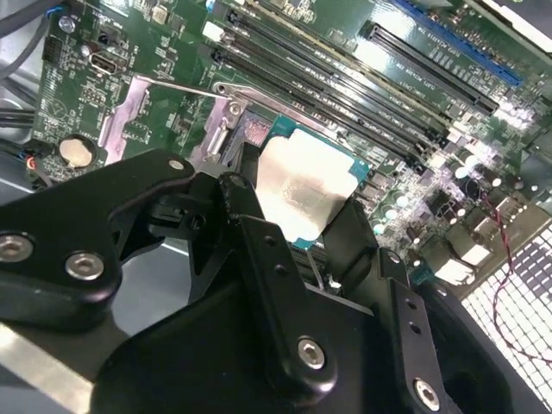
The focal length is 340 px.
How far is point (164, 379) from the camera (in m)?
0.054
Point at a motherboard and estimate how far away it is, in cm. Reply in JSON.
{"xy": [429, 90], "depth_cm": 20.1}
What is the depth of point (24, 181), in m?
0.232
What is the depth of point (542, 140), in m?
0.212
